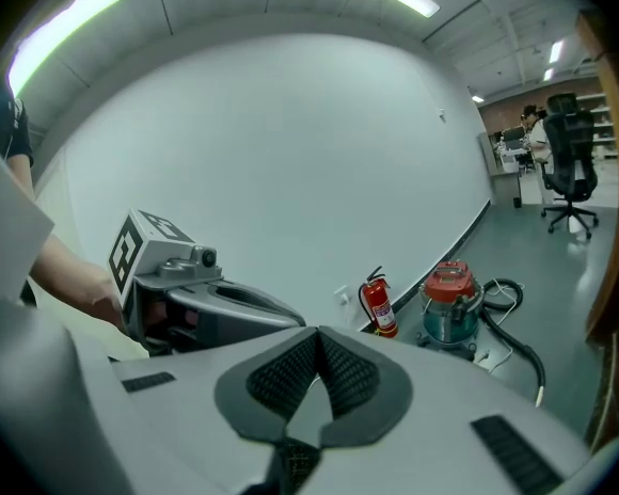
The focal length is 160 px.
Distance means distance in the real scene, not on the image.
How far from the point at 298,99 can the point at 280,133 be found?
0.863ft

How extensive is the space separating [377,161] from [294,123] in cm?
54.1

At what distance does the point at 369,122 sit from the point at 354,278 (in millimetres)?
1008

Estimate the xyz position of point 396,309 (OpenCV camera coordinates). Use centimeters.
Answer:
(63.2, 45.8, 103.4)

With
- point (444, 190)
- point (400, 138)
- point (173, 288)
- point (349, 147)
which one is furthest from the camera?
point (444, 190)

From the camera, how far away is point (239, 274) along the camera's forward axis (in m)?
0.740

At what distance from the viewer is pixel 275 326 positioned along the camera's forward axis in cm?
9.1

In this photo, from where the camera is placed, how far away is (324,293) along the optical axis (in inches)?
34.21

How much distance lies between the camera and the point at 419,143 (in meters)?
0.971

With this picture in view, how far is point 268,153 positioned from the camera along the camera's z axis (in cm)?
71.5

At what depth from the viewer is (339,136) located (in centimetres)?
80.0

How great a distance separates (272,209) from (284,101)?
616mm

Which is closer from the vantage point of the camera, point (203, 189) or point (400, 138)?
point (203, 189)

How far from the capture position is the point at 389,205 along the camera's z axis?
0.930 metres

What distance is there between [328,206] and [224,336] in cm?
80.1

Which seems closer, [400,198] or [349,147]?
[349,147]

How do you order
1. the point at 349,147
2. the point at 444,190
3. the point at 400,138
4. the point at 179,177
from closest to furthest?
the point at 179,177, the point at 349,147, the point at 400,138, the point at 444,190

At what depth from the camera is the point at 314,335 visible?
3.89 inches

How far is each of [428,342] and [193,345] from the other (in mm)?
1061

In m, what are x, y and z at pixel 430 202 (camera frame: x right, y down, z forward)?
(0.946, -0.360, 1.045)

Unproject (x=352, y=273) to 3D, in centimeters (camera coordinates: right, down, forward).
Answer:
(25.0, 15.2, 90.3)

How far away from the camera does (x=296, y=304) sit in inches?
32.66

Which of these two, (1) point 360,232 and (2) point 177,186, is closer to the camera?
(2) point 177,186
